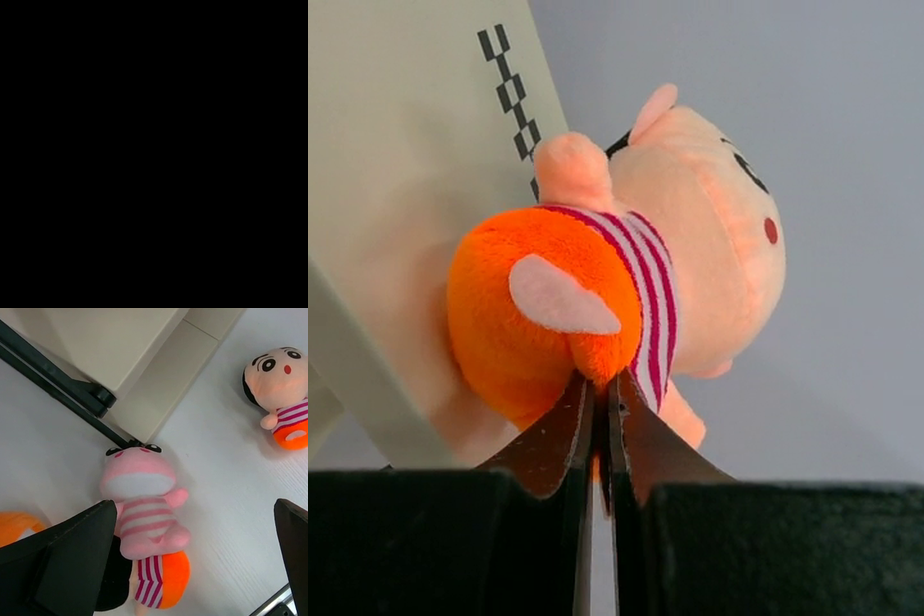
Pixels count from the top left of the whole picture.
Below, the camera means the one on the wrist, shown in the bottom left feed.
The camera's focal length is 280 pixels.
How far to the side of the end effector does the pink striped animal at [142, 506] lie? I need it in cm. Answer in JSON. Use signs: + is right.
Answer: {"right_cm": -7.1}
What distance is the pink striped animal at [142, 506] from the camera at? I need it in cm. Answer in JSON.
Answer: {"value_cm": 38.8}
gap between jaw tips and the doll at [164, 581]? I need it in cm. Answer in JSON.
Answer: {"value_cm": 27.8}
